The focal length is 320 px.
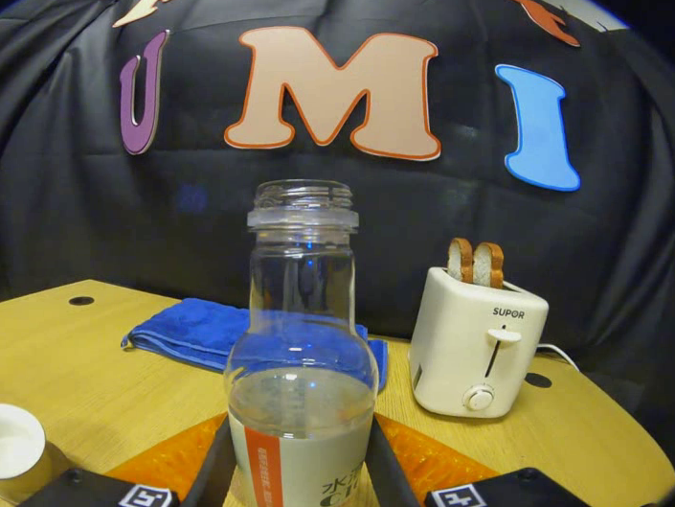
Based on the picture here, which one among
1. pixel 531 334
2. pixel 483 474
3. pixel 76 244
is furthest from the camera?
pixel 76 244

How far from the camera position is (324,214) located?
0.316 ft

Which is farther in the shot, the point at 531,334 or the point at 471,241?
the point at 471,241

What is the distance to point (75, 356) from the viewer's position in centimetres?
27.2

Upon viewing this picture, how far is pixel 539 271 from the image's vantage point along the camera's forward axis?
0.481m

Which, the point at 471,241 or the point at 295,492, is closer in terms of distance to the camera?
the point at 295,492

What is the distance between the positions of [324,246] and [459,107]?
51.9 centimetres

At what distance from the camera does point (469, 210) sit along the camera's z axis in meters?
0.486

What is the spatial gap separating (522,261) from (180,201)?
653 mm

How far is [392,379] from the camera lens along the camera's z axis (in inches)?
15.09

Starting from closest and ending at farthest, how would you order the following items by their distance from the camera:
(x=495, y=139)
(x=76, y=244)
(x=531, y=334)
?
(x=531, y=334) → (x=495, y=139) → (x=76, y=244)

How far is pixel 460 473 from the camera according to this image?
7.6cm

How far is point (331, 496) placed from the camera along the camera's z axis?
0.088 meters

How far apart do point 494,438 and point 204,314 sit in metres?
0.476

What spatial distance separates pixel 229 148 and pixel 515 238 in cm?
54.4

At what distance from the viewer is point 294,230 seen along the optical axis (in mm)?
95

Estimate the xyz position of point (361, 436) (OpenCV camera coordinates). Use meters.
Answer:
(0.011, 0.077, 0.096)

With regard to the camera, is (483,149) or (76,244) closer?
(483,149)

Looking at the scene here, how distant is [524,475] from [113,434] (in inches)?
11.77

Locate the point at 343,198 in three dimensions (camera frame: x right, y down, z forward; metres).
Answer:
(0.002, -0.021, 0.102)

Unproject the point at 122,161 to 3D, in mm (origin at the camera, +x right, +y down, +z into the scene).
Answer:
(-462, -249, 526)

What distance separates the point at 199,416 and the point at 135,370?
0.412 ft

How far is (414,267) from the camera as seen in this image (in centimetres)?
51.3
